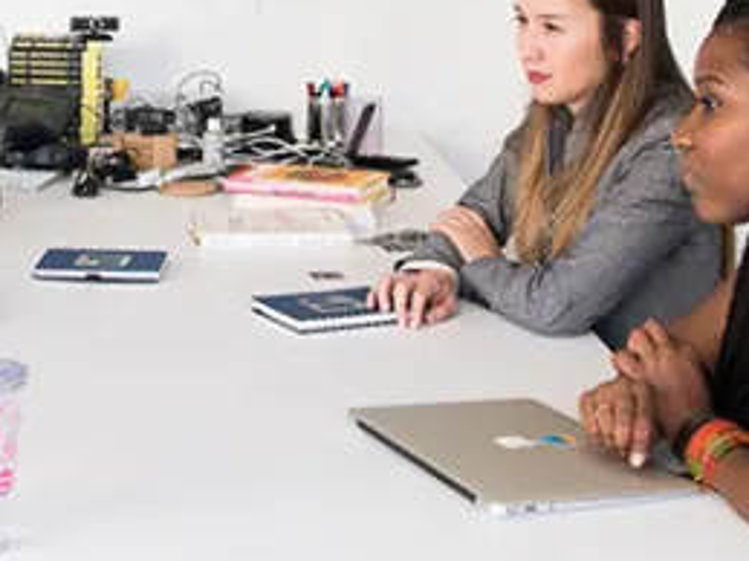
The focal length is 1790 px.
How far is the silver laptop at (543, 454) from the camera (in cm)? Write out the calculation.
Opposite edges: (352, 410), (696, 492)
Real span ≈ 31.4 cm
Span in pixels = √((696 - 352)² + (492 - 410)²) = 354 px
Depth = focal length × real span / span in pixels = 1790 × 31.4 / 354 = 158.8 cm
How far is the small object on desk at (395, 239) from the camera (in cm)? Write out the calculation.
Opposite edges: (368, 243), (429, 234)
Real span ≈ 9.5 cm
Span in pixels = √((429 - 368)² + (243 - 234)²) = 62 px
Depth = focal length × real span / span in pixels = 1790 × 9.5 / 62 = 274.3 cm
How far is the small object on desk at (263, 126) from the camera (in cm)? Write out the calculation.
Opposite edges: (237, 125), (294, 130)
Real span ≈ 13.3 cm
Span in pixels = √((294 - 237)² + (130 - 125)²) = 57 px
Depth = focal length × real span / span in pixels = 1790 × 13.3 / 57 = 417.7 cm
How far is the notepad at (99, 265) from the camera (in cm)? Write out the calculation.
Opposite edges: (34, 264), (166, 267)
Real span ≈ 18.3 cm
Span in pixels = √((166 - 34)² + (267 - 264)²) = 132 px
Depth = focal length × real span / span in pixels = 1790 × 18.3 / 132 = 248.2 cm
